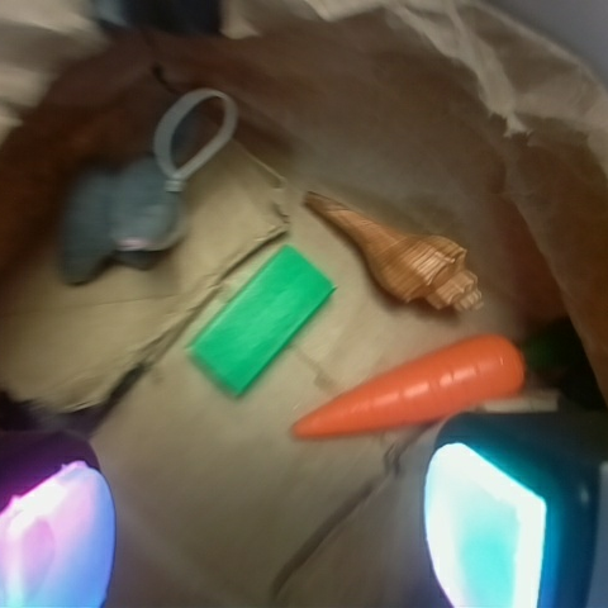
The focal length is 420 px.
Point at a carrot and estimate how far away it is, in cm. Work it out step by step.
Location: (412, 386)
Opposite edges: (292, 430), (523, 356)
Size in the image = √((523 - 292)² + (430 - 356)²) = 243 px
Physical size ≈ 9.9 cm
Distance = focal length × physical size / size in the image = 420 × 9.9 / 243 = 17.1 cm
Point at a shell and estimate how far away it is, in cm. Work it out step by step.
Location: (399, 253)
Opposite edges: (380, 288), (400, 230)
Size in the image = √((400 - 380)² + (288 - 230)²) = 61 px
Physical size ≈ 2.5 cm
Distance = focal length × physical size / size in the image = 420 × 2.5 / 61 = 17.2 cm
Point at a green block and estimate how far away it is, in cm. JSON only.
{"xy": [261, 316], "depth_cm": 17.4}
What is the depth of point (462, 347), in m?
0.168
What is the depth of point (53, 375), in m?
0.184
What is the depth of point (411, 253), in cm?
16.4
